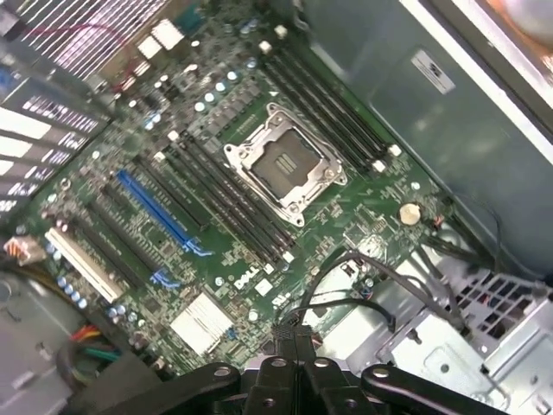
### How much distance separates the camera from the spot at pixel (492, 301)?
28.6 centimeters.

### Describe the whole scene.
The photo looks down into an open computer case with a green circuit board mounted inside. The board has a square metal-framed socket, rows of long slots, a blue slot and a pale heatsink. Black gripper parts reach in from the bottom edge, near some dark cables.

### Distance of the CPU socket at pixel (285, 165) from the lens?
31.8 centimeters.

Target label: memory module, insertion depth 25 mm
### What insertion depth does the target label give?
The label gives an insertion depth of 25 mm.

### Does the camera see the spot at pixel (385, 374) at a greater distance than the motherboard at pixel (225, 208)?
No.

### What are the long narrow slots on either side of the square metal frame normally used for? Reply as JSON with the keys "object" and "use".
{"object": "memory slots", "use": "holding RAM modules"}

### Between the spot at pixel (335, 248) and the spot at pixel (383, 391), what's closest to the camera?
The spot at pixel (383, 391).

